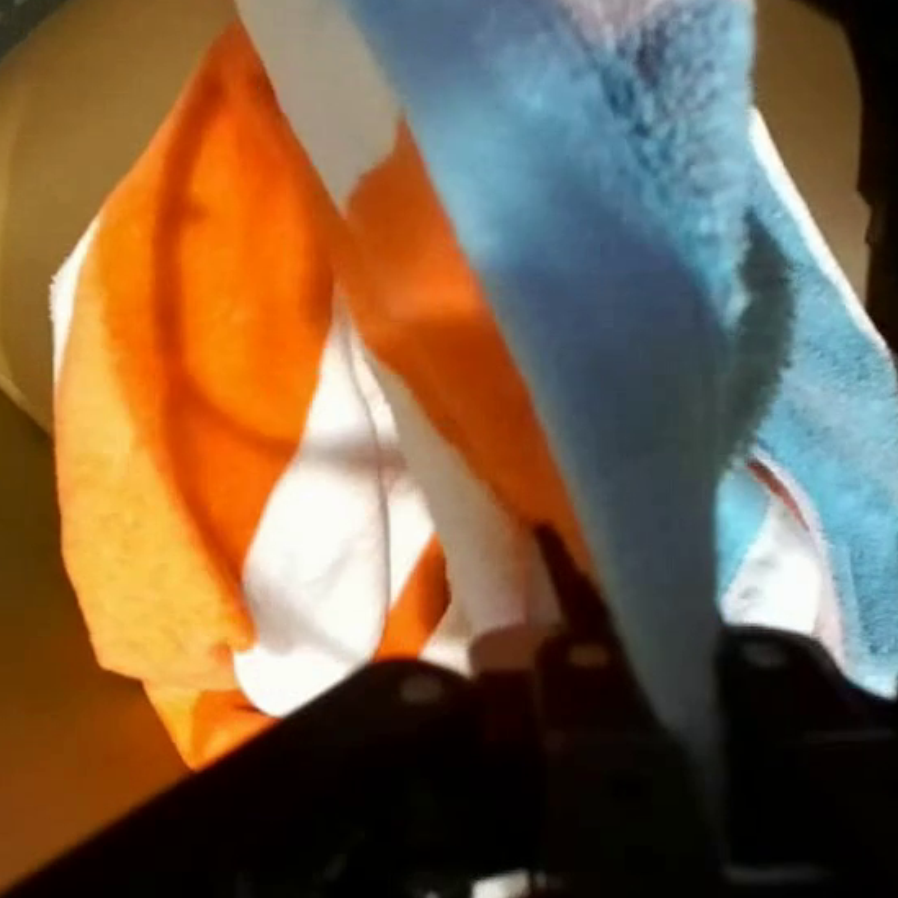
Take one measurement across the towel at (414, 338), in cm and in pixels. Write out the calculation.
True span ≈ 32.3 cm
Opposite edges: (56, 338), (879, 338)
Span in pixels = 879 − 56 = 823 px
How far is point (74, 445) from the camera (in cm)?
43.1
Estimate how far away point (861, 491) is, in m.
0.503
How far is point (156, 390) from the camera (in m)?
0.419
